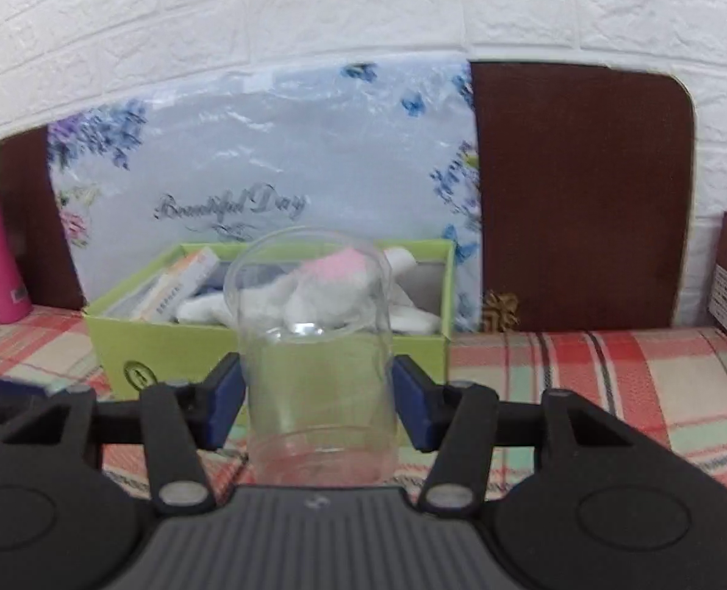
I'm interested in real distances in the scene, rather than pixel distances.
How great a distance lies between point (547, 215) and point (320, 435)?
31.7cm

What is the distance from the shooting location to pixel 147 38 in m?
0.384

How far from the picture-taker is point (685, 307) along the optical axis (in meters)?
0.386

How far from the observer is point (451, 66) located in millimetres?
335

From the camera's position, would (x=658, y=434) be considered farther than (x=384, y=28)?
No

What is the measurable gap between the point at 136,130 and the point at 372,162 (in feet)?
0.817

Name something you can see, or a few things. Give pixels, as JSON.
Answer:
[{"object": "clear cup", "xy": [315, 347]}]

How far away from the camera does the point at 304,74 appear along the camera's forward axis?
1.181 ft

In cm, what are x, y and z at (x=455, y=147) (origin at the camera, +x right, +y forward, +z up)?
(7.9, 36.1, 12.2)

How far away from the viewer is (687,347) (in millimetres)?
334

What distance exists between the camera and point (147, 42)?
0.386 m

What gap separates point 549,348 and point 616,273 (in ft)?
0.319

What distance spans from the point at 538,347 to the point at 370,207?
19.4 cm

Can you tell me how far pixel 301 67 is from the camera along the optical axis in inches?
14.33

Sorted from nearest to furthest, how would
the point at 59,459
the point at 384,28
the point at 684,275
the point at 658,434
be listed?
the point at 59,459 → the point at 658,434 → the point at 384,28 → the point at 684,275

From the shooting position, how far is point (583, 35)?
316mm

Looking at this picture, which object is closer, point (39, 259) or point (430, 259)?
point (430, 259)

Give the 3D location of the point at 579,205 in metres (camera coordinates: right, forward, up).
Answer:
(0.190, 0.359, 0.074)
